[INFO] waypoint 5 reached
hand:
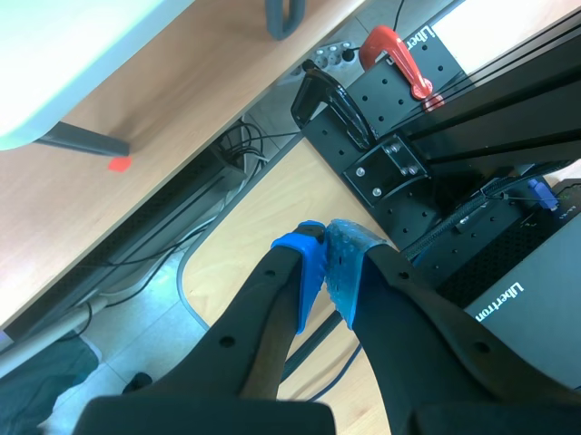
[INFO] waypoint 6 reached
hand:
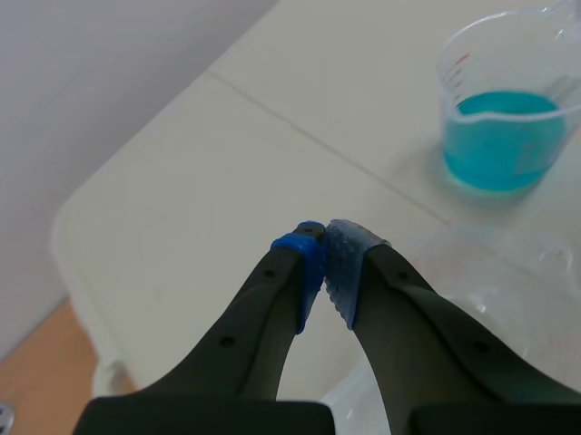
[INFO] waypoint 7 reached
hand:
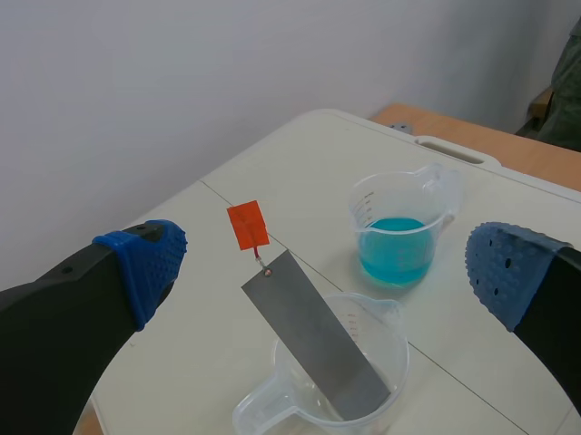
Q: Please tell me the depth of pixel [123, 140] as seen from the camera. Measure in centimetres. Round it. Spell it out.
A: Sixty-one centimetres
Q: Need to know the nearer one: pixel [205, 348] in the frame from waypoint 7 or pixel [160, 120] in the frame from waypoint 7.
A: Pixel [205, 348] in the frame from waypoint 7
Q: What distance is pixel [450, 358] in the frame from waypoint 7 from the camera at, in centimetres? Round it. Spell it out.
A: Thirty-one centimetres
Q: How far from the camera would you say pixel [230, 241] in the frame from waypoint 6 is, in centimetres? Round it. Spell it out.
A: Thirty-two centimetres
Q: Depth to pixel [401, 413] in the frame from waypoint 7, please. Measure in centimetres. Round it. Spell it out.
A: Twenty-eight centimetres
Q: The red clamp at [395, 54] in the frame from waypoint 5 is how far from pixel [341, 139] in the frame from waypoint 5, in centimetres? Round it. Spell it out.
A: Eleven centimetres
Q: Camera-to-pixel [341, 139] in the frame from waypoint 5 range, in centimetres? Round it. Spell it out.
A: Forty-one centimetres
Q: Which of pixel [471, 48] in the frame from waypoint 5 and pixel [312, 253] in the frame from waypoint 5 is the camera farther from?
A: Pixel [471, 48] in the frame from waypoint 5
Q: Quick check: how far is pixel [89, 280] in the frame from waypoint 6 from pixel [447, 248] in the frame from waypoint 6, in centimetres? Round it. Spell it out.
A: Thirty-three centimetres
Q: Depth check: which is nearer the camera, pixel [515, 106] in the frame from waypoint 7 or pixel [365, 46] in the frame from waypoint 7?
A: Pixel [365, 46] in the frame from waypoint 7
